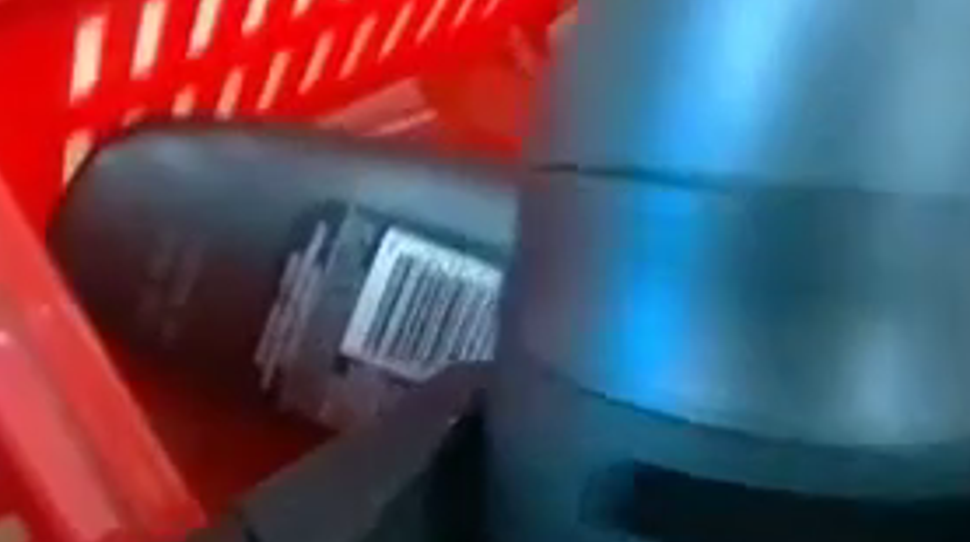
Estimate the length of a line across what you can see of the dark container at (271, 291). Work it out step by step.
Actual size ~ 3.4 cm
Edges: (252, 396), (302, 128)
Size in pixels = sqrt((302 - 252)**2 + (396 - 128)**2) = 273 px
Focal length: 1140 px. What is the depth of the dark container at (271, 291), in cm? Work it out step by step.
Distance = focal length * actual size / size in pixels = 1140 * 3.4 / 273 = 14.2 cm
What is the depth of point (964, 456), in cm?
8.0
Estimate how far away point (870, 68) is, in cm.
7.9
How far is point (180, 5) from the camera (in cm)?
12.5
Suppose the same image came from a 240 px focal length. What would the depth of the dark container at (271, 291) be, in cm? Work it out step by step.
Distance = focal length * actual size / size in pixels = 240 * 3.4 / 273 = 3.0 cm
